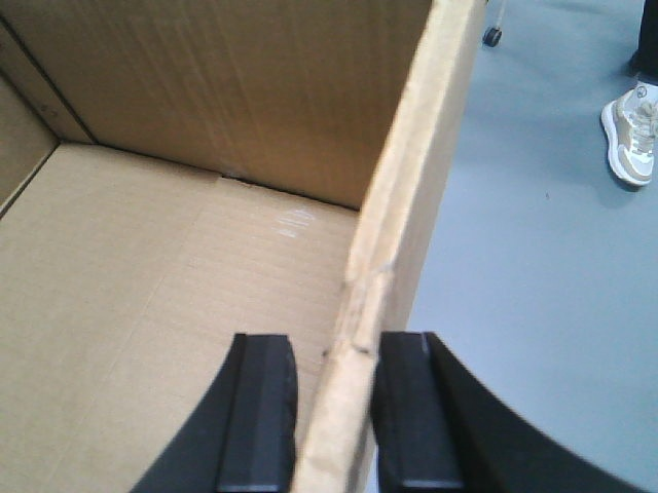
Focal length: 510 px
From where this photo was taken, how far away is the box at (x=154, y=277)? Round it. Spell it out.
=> Thirty-one centimetres.
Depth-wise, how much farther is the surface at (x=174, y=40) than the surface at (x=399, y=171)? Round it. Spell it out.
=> Fourteen centimetres.
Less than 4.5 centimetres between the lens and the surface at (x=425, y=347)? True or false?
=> False.
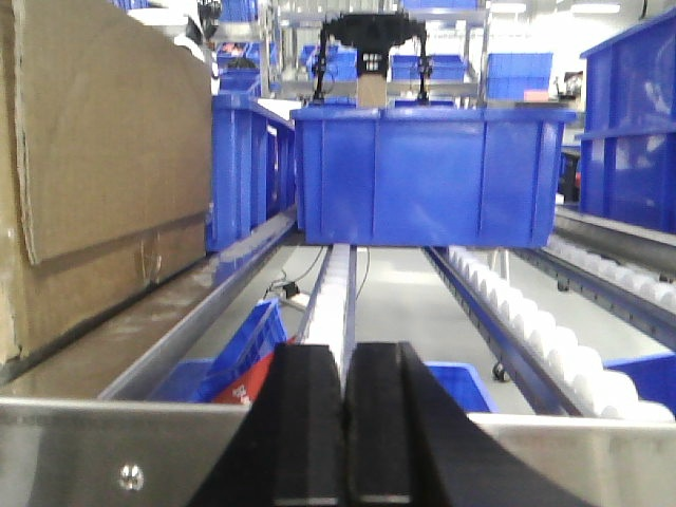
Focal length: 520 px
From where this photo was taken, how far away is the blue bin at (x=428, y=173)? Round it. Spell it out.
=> Sixty-six centimetres.
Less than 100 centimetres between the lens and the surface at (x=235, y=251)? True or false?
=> True.
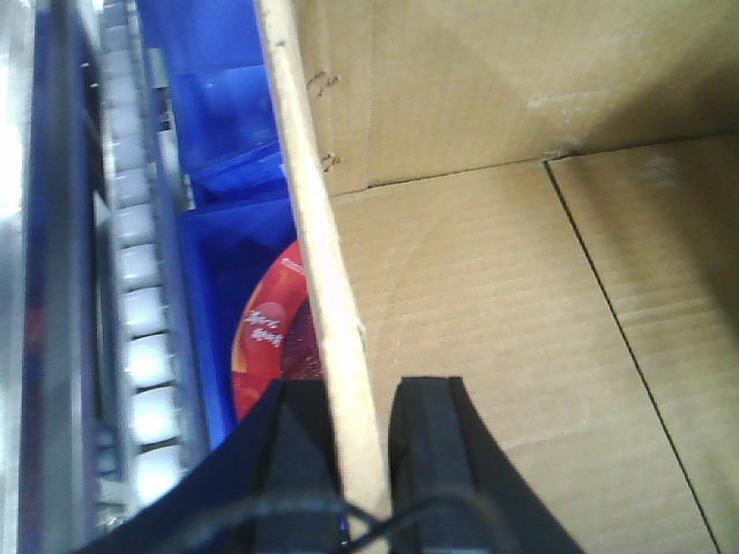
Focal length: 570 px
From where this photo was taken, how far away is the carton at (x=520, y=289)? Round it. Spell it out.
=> Thirty-one centimetres.
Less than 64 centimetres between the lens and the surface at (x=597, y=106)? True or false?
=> True.
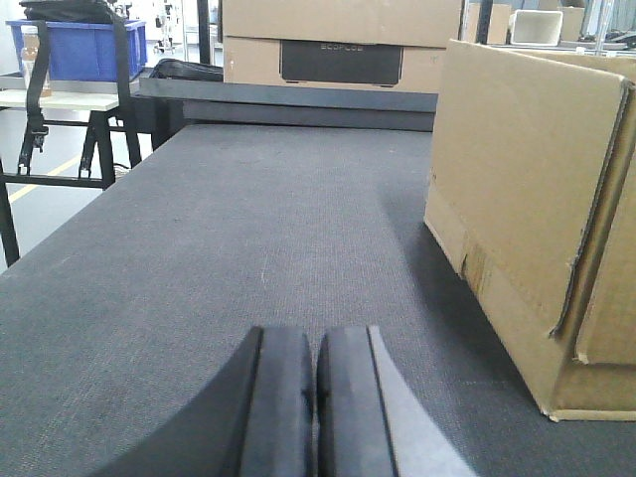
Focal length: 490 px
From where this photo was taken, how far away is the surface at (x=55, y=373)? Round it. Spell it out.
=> Thirty-two centimetres.
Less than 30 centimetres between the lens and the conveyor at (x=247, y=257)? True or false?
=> False.
